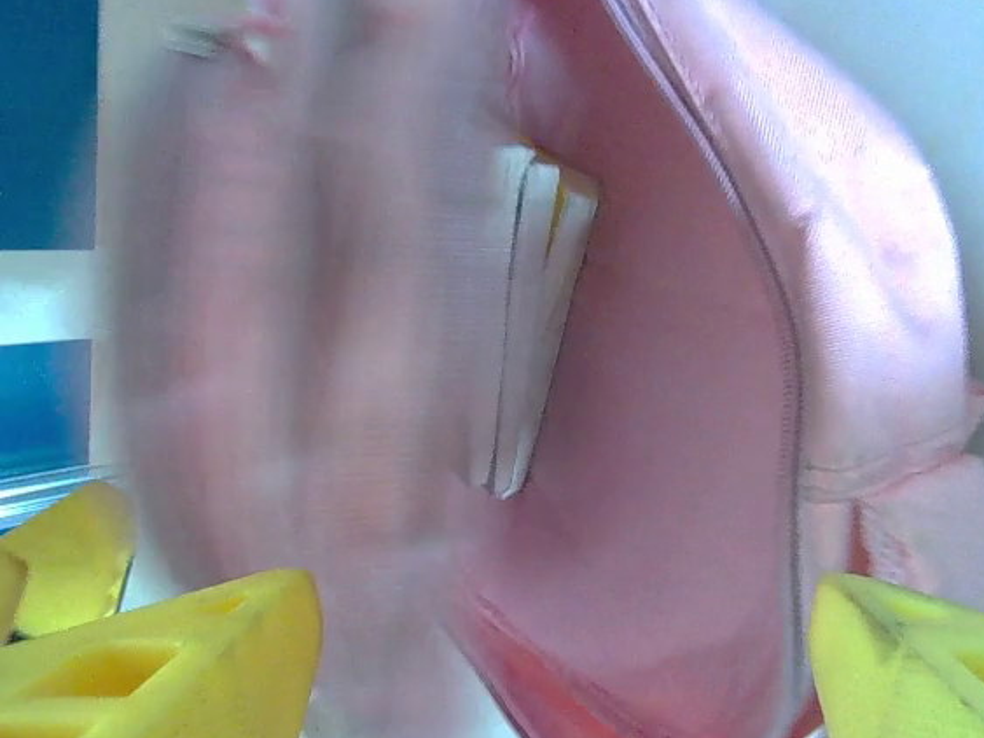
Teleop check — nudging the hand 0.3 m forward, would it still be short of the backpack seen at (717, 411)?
No.
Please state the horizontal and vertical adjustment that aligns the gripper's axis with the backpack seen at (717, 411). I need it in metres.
0.051 m right, 0.045 m down.
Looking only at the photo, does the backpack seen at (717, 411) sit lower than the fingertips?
No.
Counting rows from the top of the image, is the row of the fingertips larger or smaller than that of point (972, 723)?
Smaller.
